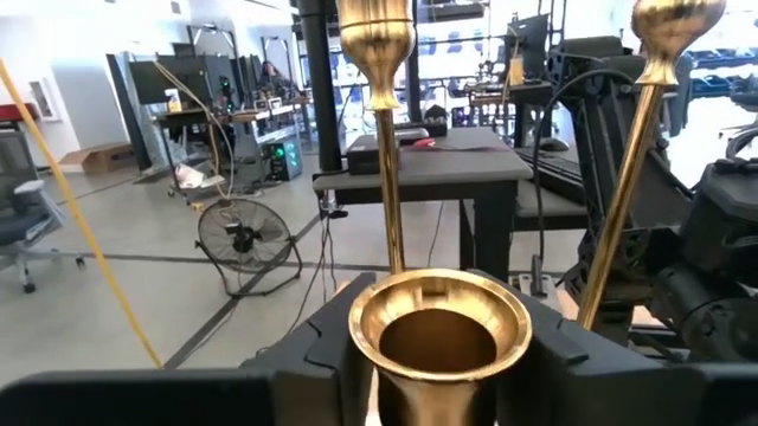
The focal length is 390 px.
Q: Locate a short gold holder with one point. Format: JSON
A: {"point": [438, 337]}
